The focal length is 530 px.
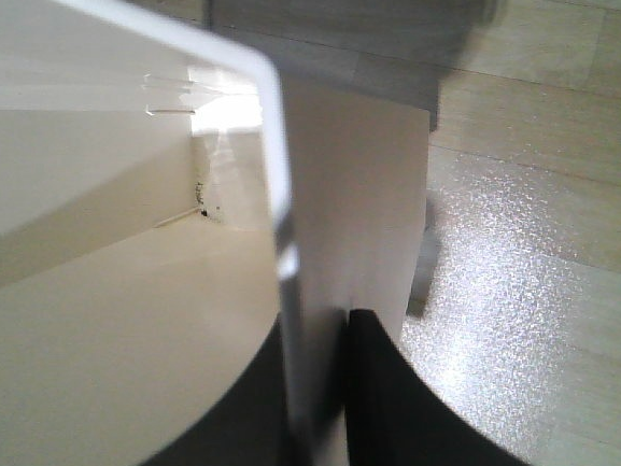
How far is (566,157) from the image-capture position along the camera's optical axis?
786 mm

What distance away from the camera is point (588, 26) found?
77.3cm

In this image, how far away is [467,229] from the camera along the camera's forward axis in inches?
32.56

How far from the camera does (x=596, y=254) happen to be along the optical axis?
0.779 metres

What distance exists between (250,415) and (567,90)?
2.762ft

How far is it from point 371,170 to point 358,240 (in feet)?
0.091

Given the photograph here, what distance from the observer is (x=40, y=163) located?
15.13 inches

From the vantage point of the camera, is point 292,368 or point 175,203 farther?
point 175,203

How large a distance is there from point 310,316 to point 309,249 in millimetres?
13

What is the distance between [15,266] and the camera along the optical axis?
38.3 centimetres

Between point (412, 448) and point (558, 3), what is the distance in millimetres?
880

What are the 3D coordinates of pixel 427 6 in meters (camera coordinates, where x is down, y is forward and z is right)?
(-0.359, 0.832, 0.186)

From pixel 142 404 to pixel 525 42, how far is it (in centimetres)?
75.7

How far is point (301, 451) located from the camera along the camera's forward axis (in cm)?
6.7

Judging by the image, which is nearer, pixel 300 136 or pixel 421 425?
pixel 421 425

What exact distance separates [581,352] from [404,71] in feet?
1.657

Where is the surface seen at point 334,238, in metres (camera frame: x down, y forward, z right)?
(0.001, 0.125, 0.006)

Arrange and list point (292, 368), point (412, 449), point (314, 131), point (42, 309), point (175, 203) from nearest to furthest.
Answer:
point (412, 449) < point (292, 368) < point (314, 131) < point (42, 309) < point (175, 203)

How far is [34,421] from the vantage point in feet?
0.862

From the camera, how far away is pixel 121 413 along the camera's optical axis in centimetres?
28.0

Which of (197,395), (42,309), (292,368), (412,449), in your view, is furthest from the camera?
(42,309)

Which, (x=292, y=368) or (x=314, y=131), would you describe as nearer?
(x=292, y=368)

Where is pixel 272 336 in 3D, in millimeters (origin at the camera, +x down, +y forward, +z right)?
(20, 105, -7)
